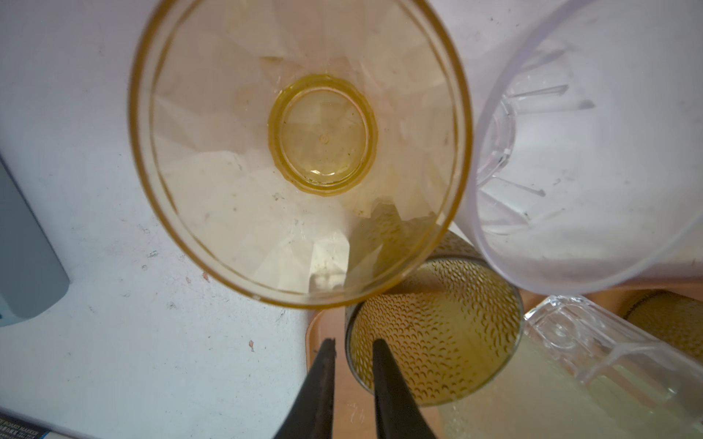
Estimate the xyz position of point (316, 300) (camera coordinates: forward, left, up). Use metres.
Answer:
(0.075, 0.011, -0.024)

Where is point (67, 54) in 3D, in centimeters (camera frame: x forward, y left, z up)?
(12.4, 14.4, 7.6)

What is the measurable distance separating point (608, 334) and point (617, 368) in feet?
0.073

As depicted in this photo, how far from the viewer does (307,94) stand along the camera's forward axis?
0.135 metres

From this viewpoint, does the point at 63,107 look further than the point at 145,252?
No

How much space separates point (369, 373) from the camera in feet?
0.345

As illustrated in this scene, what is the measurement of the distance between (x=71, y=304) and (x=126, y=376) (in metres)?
0.067

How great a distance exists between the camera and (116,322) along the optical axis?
176 millimetres

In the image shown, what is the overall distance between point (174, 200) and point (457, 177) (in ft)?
0.247

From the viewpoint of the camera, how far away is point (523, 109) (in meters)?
0.149

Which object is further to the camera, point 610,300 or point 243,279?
point 610,300

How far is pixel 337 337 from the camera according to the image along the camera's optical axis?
191 millimetres

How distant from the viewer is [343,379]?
205mm

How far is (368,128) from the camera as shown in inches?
5.64

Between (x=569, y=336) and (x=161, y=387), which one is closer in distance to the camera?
(x=569, y=336)

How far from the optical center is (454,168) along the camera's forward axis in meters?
0.067

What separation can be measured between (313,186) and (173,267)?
109 mm
